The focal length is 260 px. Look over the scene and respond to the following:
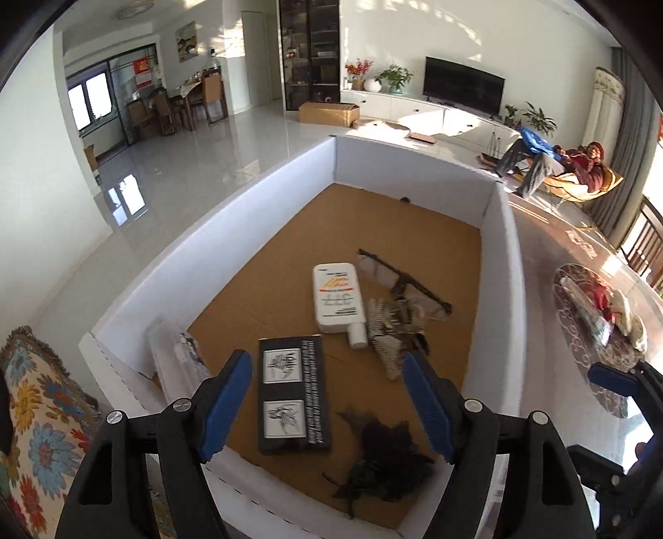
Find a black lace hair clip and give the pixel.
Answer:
[385, 456]

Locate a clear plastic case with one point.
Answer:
(174, 361)

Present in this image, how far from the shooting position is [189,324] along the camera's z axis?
25.7 cm

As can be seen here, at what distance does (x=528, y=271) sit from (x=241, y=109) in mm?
4480

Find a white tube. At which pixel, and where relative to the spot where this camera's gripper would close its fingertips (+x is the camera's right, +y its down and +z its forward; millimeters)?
(338,299), offset (14, -23, 127)

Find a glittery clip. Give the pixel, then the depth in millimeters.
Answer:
[388, 332], 235 millimeters

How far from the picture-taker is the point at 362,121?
237.4 cm

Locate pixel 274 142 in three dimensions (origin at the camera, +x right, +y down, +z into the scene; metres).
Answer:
(-0.491, -1.425, 2.178)

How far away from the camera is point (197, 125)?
3042mm

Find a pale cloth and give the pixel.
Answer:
(637, 332)

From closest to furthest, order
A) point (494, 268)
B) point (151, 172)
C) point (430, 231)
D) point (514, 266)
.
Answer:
point (514, 266), point (494, 268), point (430, 231), point (151, 172)

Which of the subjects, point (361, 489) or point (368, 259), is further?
point (368, 259)

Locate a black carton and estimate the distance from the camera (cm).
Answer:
[294, 400], 18.3 cm

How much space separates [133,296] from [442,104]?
9.932 ft

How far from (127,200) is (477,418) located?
2.598m

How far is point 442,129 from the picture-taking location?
2121mm

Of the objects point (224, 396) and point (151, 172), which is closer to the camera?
point (224, 396)

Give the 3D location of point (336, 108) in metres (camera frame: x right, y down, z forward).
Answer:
(0.117, -1.872, 2.200)

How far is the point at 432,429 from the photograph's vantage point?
0.230ft

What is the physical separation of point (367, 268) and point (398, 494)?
0.795ft

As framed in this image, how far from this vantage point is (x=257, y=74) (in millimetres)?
2939

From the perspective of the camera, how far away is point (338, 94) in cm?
239.3

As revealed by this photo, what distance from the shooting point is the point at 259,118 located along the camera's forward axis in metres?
2.903
